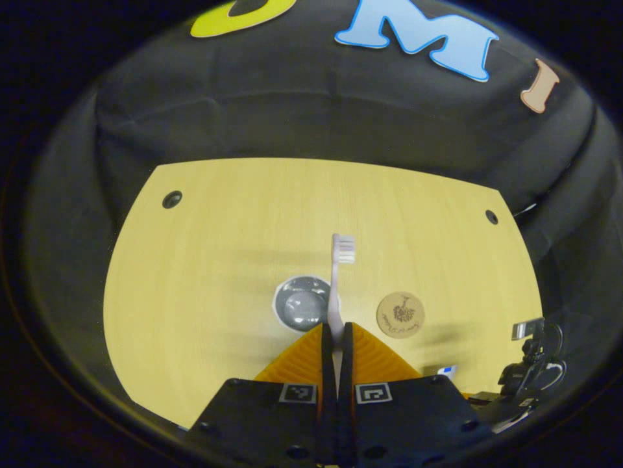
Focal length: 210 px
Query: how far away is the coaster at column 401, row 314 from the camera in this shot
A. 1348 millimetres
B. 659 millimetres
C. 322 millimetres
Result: C. 322 millimetres
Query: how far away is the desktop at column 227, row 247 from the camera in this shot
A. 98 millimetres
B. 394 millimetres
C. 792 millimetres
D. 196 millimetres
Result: B. 394 millimetres
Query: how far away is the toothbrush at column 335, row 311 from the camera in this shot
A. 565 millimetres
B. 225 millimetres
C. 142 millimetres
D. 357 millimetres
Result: C. 142 millimetres
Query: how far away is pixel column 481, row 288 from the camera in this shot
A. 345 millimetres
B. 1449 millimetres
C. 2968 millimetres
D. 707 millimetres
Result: A. 345 millimetres
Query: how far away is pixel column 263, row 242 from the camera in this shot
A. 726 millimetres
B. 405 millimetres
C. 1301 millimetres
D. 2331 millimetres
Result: B. 405 millimetres
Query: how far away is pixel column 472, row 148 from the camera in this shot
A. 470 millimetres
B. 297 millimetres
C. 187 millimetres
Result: A. 470 millimetres
